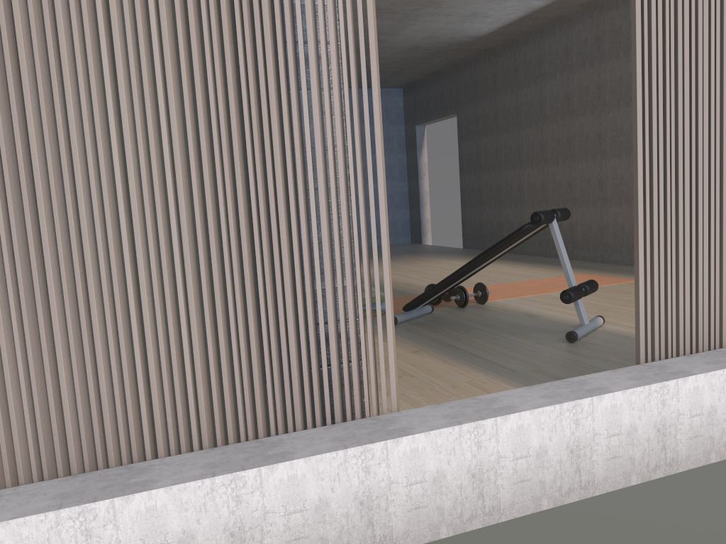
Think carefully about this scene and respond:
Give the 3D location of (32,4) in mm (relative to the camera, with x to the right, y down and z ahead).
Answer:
(-762, -618, 1451)

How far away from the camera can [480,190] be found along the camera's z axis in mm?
9127

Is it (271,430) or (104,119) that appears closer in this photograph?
(104,119)

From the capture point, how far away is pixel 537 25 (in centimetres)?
743

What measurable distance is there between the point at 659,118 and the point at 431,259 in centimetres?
631

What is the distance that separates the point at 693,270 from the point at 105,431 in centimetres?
199

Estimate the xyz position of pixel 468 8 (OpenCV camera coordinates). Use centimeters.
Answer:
(110, -274, 654)

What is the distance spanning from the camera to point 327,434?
1.71m

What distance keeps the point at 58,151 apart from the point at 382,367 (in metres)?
1.03

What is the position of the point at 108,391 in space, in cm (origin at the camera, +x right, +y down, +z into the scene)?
(-64, 30, 159)

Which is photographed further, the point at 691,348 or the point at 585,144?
the point at 585,144

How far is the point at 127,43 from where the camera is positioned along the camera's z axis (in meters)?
1.53

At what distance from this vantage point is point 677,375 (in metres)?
2.02

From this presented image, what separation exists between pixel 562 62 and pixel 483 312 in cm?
401

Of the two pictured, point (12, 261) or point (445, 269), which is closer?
point (12, 261)

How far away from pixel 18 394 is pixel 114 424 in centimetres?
24

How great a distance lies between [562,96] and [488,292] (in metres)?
3.44

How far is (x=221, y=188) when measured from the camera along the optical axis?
1633 millimetres

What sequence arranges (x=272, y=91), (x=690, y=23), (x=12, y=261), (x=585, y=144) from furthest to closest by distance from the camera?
(x=585, y=144) → (x=690, y=23) → (x=272, y=91) → (x=12, y=261)

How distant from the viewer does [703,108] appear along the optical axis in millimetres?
2203

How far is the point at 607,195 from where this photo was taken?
6.75 m

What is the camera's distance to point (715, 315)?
2.32 meters

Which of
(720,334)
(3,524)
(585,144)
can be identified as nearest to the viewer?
(3,524)
